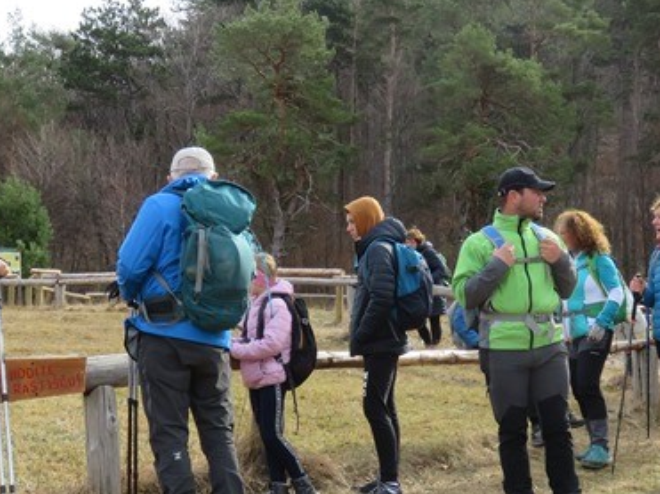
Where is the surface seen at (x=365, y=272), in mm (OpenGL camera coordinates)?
(220, -161, -5884)

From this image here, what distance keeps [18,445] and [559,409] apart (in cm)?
373

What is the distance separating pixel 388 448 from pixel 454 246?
101 ft

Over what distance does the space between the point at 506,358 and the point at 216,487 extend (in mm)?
1758

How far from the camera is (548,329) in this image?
5181 mm

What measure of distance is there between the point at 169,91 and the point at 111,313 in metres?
25.7

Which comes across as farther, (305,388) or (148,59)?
(148,59)

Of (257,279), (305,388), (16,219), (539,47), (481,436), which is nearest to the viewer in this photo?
(257,279)

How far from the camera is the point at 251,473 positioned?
19.8ft

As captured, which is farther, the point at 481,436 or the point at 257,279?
the point at 481,436

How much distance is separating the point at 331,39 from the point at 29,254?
1728cm

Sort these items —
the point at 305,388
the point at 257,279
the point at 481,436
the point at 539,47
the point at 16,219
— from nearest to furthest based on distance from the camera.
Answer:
the point at 257,279 → the point at 481,436 → the point at 305,388 → the point at 16,219 → the point at 539,47

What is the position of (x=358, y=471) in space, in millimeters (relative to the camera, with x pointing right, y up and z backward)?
(197, -1567, -6564)

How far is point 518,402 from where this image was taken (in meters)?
5.18

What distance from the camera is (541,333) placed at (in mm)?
5161

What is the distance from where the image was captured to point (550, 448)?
17.2ft

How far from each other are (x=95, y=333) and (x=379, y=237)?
9.02 metres

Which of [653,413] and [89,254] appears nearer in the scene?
[653,413]

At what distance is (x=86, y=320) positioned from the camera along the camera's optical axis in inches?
630

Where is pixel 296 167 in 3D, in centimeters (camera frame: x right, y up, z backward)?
(-125, 290, -3485)

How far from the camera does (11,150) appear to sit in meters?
39.9

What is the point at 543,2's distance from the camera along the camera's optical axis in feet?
121

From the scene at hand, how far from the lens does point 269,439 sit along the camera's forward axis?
568cm
